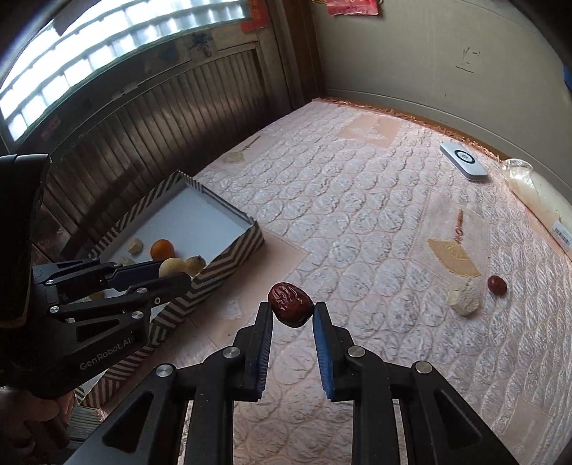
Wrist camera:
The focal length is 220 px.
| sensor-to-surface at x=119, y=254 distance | 297 mm. |
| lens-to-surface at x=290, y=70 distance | 578 mm. |
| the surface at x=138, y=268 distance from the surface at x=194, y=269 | 79 mm. |
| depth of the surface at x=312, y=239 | 243 mm. |
